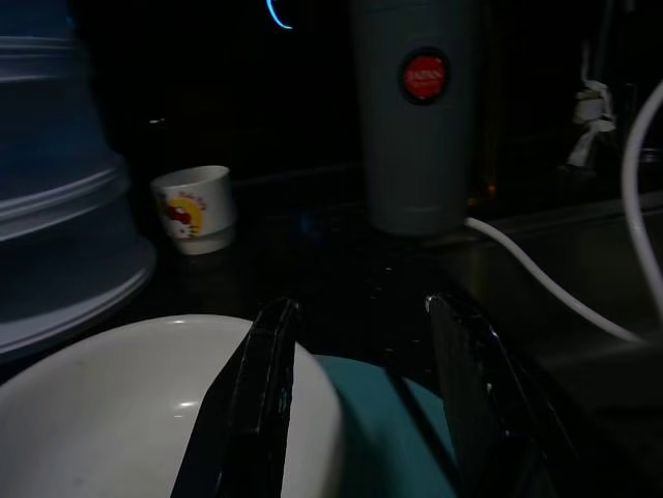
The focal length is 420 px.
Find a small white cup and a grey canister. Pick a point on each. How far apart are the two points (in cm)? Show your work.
Small white cup: pixel (194, 199), depth: about 44.0 cm
Grey canister: pixel (415, 46), depth: about 36.5 cm
Offset in the image plane: about 25.2 cm
Depth offset = 44.0 - 36.5 = 7.5 cm
Distance = sqrt(offset in the image plane^2 + depth offset^2) = sqrt(25.2^2 + 7.5^2) = 26.3 cm
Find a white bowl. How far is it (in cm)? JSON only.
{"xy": [97, 419], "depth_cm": 20.3}
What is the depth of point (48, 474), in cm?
18.3
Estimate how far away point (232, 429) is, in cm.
6.5
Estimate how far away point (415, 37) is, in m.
0.36
